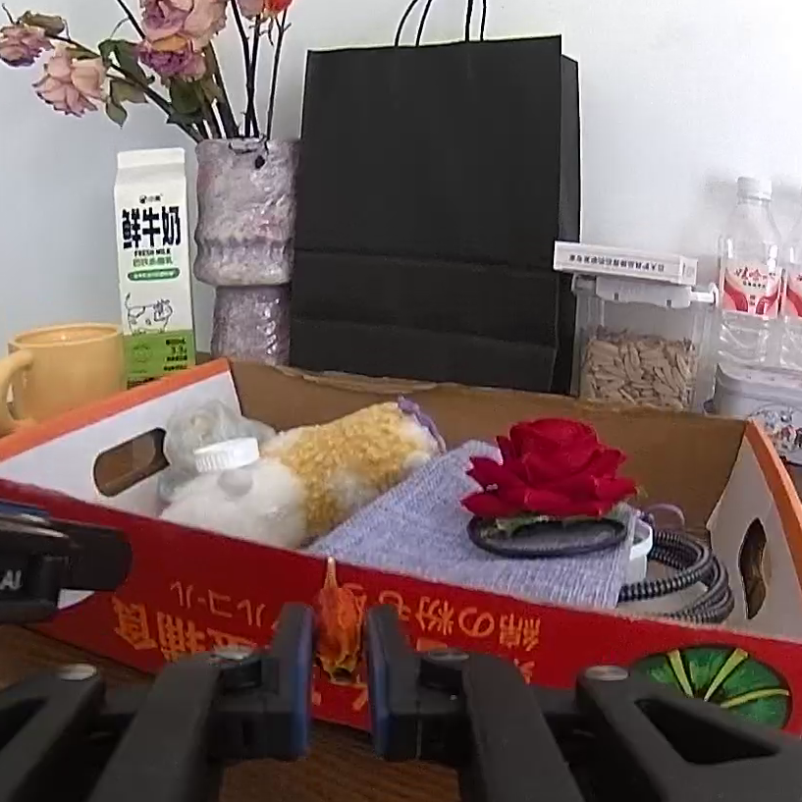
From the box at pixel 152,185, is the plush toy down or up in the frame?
down
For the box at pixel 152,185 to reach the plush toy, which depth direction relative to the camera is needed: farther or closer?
closer
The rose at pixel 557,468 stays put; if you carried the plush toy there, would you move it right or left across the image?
right
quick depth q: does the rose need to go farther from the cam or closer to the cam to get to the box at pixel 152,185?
farther
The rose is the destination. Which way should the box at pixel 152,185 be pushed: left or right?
right
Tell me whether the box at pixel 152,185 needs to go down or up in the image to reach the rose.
down
